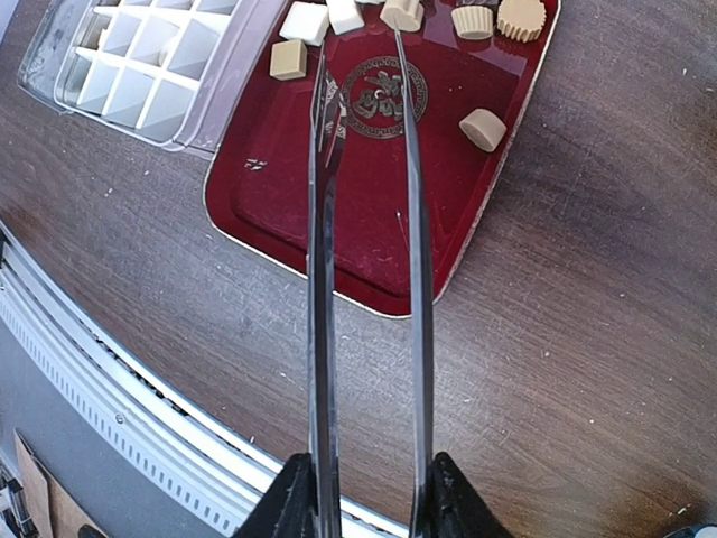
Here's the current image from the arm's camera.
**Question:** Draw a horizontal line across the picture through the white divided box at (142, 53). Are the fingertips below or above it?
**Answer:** below

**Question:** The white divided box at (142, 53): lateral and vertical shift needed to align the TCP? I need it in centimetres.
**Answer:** 16.3cm to the left and 14.3cm up

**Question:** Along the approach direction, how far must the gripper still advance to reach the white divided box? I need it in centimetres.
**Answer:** 19.5cm

